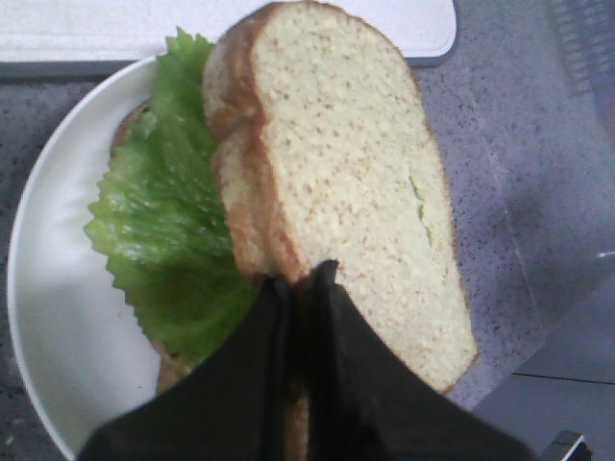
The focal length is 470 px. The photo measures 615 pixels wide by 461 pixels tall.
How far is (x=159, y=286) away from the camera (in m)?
0.149

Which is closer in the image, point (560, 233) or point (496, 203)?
point (496, 203)

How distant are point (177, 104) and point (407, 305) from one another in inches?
3.94

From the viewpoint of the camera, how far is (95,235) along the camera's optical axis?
145mm

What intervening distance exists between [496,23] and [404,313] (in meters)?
0.306

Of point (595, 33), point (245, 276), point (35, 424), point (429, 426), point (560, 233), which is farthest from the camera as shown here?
point (595, 33)

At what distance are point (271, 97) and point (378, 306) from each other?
0.235ft

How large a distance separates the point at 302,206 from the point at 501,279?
0.760ft

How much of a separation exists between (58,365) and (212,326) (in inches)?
1.91

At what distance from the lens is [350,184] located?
146mm

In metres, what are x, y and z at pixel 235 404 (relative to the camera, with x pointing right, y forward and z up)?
(-0.010, 0.066, -0.027)

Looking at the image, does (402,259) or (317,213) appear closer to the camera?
(317,213)

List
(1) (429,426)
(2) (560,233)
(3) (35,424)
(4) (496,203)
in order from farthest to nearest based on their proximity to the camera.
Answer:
1. (2) (560,233)
2. (4) (496,203)
3. (3) (35,424)
4. (1) (429,426)

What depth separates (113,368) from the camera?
16.0cm

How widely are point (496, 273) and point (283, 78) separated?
236 mm

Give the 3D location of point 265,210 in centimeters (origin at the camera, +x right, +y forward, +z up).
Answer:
(-1.1, 12.0, 0.0)

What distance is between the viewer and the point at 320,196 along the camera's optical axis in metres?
0.135

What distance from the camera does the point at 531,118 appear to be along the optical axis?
1.249 ft

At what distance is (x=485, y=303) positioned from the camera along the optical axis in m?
0.299

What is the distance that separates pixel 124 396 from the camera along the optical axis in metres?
0.160

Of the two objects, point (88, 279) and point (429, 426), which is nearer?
point (429, 426)

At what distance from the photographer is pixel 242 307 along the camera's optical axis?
0.477ft

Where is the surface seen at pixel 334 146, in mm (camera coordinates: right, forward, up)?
(8, 144, 19)
